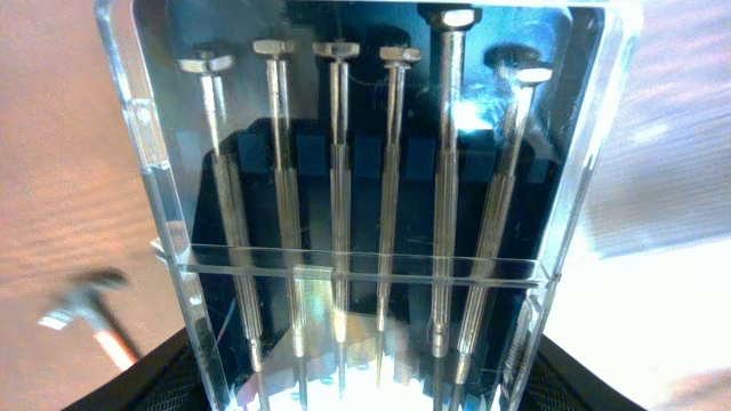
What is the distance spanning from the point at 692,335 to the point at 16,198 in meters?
0.526

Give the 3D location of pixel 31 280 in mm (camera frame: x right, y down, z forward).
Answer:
(-283, 62, 308)

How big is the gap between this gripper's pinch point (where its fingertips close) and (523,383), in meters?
0.040

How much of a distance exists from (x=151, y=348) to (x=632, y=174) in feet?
1.269

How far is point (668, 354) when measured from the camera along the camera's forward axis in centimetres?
25.7

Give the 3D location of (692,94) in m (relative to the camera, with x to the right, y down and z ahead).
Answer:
(0.213, -0.073, 0.240)

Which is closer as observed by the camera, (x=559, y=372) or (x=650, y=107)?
(x=559, y=372)

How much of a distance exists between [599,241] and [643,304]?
5.4 cm

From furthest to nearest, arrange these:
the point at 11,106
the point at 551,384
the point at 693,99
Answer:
the point at 11,106, the point at 693,99, the point at 551,384

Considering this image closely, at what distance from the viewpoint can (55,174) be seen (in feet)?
0.973

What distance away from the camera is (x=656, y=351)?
0.258 m

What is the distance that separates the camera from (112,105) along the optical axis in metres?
0.286

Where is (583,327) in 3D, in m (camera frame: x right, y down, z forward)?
(0.153, 0.086, 0.262)

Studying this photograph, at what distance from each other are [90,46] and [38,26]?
46mm

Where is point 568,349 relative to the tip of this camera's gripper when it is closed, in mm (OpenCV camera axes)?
(145, 70, 170)

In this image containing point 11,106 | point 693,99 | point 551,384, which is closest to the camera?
point 551,384

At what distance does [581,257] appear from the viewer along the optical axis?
0.258 meters

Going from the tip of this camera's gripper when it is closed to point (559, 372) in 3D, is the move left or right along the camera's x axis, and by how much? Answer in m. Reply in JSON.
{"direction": "right", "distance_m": 0.034}

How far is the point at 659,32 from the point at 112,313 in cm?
45.2

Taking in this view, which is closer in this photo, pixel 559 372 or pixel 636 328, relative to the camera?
pixel 559 372

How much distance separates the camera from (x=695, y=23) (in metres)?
0.236

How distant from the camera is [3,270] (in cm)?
31.0

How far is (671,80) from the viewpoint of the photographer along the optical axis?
0.241 m

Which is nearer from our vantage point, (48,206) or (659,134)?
(659,134)

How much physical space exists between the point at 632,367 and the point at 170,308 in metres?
0.349

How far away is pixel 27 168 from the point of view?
0.299 m

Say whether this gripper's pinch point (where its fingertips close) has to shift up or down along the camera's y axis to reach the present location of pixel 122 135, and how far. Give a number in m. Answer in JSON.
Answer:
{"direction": "up", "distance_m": 0.089}
